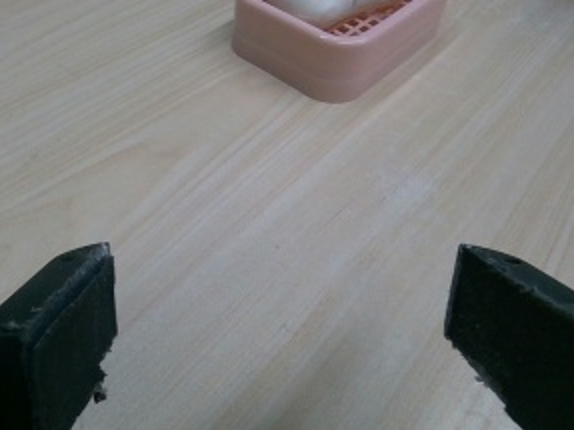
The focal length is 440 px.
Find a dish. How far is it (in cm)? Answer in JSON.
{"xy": [341, 49], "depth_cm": 21.1}
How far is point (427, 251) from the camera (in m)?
0.186
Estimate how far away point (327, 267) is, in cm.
17.9
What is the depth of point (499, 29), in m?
0.289
